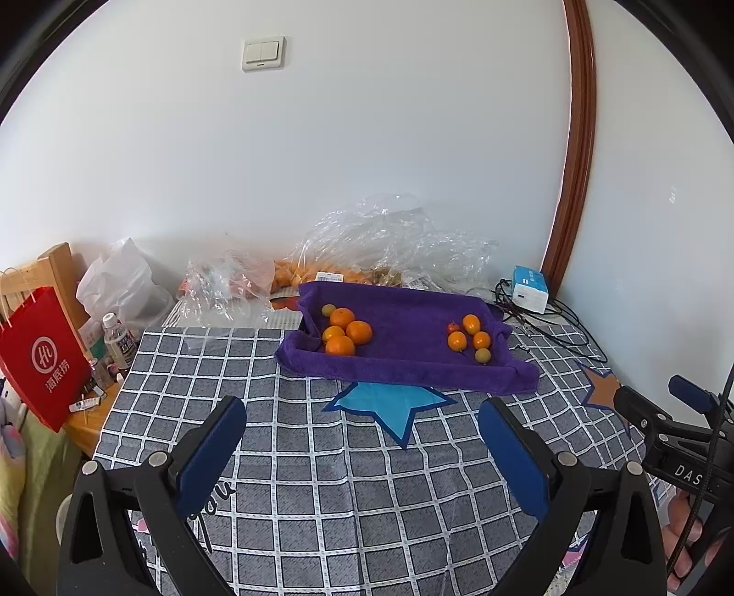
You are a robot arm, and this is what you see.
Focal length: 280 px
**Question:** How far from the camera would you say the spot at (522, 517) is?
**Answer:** 21.5 centimetres

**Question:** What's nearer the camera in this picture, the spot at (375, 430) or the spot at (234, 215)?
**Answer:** the spot at (375, 430)

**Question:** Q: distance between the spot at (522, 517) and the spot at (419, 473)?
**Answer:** 13.6 centimetres

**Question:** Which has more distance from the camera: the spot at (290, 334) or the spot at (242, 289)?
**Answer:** the spot at (242, 289)

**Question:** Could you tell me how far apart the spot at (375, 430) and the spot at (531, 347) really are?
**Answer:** 34.6 centimetres

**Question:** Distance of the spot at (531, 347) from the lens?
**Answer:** 46.2 centimetres

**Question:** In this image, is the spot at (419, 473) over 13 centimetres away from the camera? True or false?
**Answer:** true

